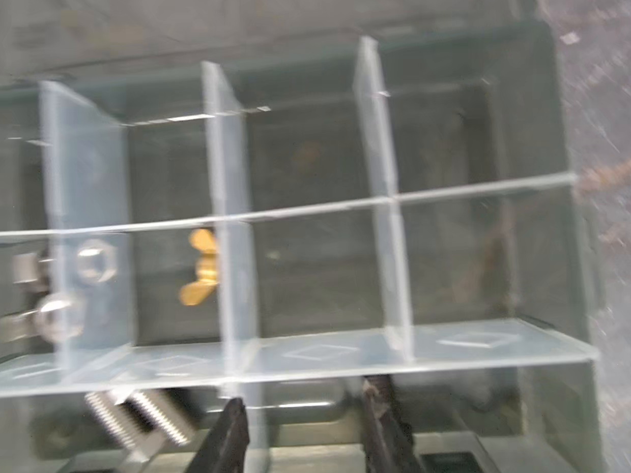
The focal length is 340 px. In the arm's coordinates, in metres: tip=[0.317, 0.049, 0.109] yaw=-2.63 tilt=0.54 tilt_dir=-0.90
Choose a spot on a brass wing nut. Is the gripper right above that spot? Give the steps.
Brass wing nut: at (200, 267)
Spot straight below the gripper: (320, 347)
Offset right in the picture ~ -0.065 m
Offset up in the picture ~ 0.037 m
Picture right, in the arm's axes = (cos(yaw), sin(yaw)) = (cos(-2.63), sin(-2.63)) = (-0.872, -0.490)
Picture up, in the arm's axes = (-sin(yaw), cos(yaw)) = (0.490, -0.872)
Move = offset right * picture right + offset up * picture up = -0.065 * (-0.872, -0.490) + 0.037 * (0.490, -0.872) = (0.075, 0.000) m
Goal = tip + move = (0.317, 0.049) + (0.075, 0.000) = (0.392, 0.049) m
Length of the move = sqrt(0.075**2 + 0.000**2) = 0.075 m
Lined up (within 0.02 m)? 0.075 >= 0.02, so no
